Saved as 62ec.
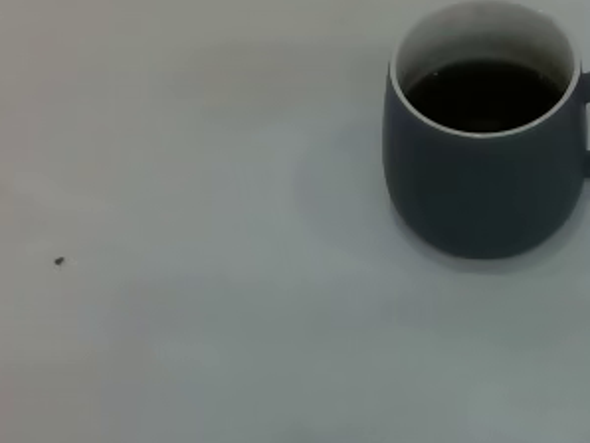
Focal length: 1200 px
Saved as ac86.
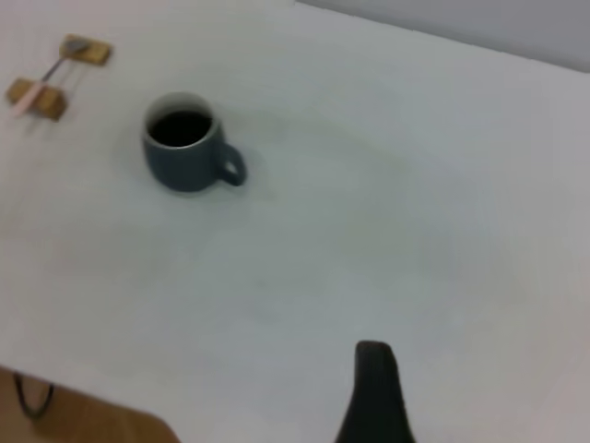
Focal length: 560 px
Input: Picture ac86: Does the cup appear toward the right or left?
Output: Left.
